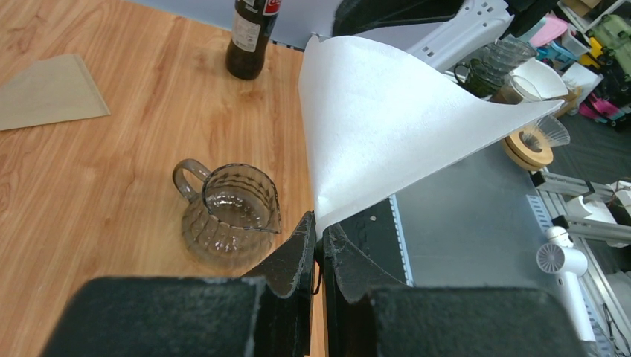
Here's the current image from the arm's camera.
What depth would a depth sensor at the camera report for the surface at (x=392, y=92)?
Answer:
5.2 in.
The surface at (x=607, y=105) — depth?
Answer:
122.8 in.
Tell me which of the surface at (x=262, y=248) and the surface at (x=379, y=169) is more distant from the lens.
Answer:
The surface at (x=262, y=248).
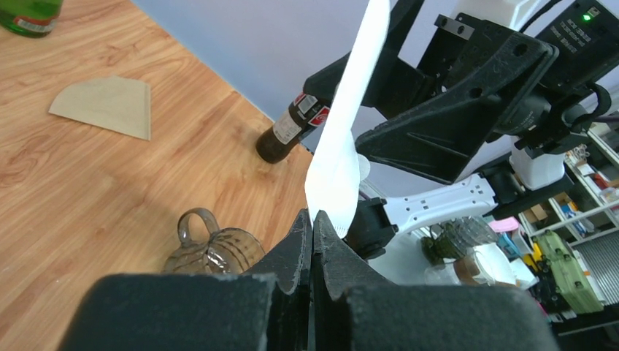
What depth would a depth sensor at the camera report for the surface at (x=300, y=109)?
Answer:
21.1 in.
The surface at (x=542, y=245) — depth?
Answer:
141.9 in.
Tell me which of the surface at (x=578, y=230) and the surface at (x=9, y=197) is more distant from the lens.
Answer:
The surface at (x=578, y=230).
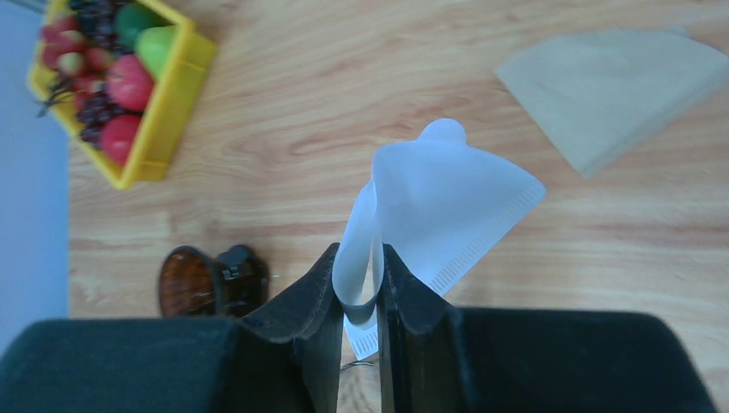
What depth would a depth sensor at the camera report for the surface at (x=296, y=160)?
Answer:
16.9 in.
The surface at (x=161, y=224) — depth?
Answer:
21.8 in.
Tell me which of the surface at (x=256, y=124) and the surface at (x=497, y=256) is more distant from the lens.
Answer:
The surface at (x=256, y=124).
